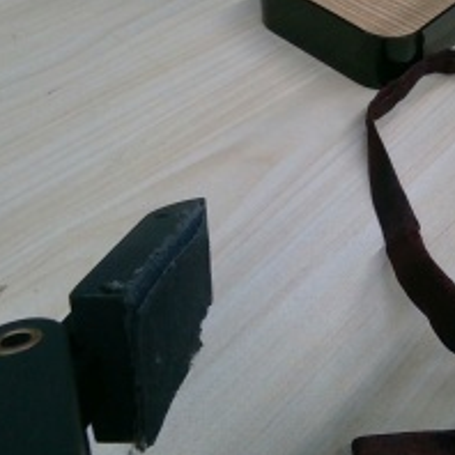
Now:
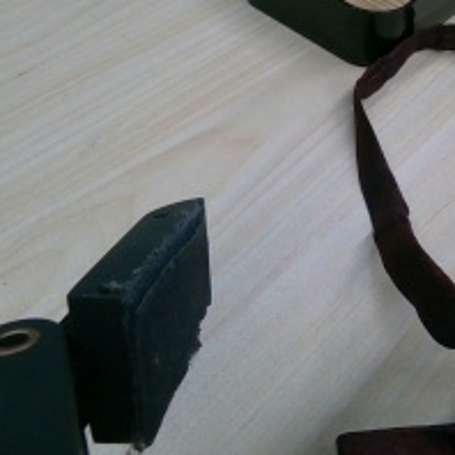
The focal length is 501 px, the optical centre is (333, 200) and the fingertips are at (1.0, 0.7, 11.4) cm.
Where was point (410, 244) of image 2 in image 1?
[421, 257]
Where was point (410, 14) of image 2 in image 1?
[419, 40]
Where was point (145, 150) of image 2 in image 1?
[168, 166]
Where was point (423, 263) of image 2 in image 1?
[435, 274]
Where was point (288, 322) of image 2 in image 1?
[305, 331]
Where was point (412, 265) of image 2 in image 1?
[424, 277]
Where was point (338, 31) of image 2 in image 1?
[352, 54]
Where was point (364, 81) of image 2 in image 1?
[376, 102]
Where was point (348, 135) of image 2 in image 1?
[360, 153]
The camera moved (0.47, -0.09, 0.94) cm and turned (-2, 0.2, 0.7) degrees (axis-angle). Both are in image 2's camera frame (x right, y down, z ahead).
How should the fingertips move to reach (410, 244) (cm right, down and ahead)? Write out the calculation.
Match in image 1: (421, 257)
Lens distortion: small
With the camera's turn undone = (421, 257) rotated by (2, -0.2, -0.7) degrees = (419, 238)
Parallax in x = 419 - 410 = 9 px, too small to triangulate
Estimated depth ≈ 17.2 cm
Right of the camera = (x - centre x) × depth / focal length = (410 - 333) × 17.2 / 501 = 2.6 cm
Down from the camera = (y - centre y) × depth / focal length = (244 - 200) × 17.2 / 501 = 1.5 cm
From the fingertips = (right, down, depth) - fingertips = (2.6, 1.5, 17.2) - (1.0, 0.7, 11.4) = (1.6, 0.8, 5.8) cm
Would the fingertips close on that exact spot? no
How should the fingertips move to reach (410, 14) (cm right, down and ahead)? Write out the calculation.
Match in image 1: (419, 40)
Lens distortion: small
With the camera's turn undone = (419, 40) rotated by (2, -0.2, -0.7) degrees = (416, 20)
Parallax in x = 416 - 410 = 6 px, too small to triangulate
Estimated depth ≈ 22.0 cm
Right of the camera = (x - centre x) × depth / focal length = (410 - 333) × 22.0 / 501 = 3.4 cm
Down from the camera = (y - centre y) × depth / focal length = (14 - 200) × 22.0 / 501 = -8.2 cm
From the fingertips = (right, down, depth) - fingertips = (3.4, -8.2, 22.0) - (1.0, 0.7, 11.4) = (2.4, -8.9, 10.6) cm
Would the fingertips close on that exact spot? no
